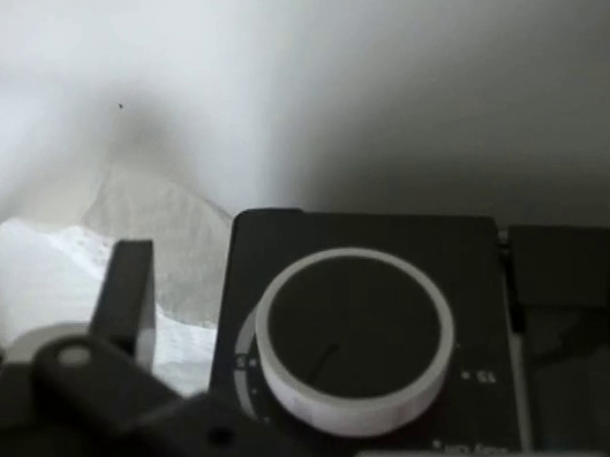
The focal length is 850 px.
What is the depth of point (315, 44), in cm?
22.3
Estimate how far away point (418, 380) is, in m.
0.175
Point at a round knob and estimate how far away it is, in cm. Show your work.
Location: (355, 328)
Edges: (257, 342), (453, 342)
Span in pixels = 453 - 257 = 196 px
True span ≈ 4.2 cm
Distance from the camera = focal length × true span / span in pixels = 850 × 4.2 / 196 = 18.2 cm
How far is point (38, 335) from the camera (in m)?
0.305
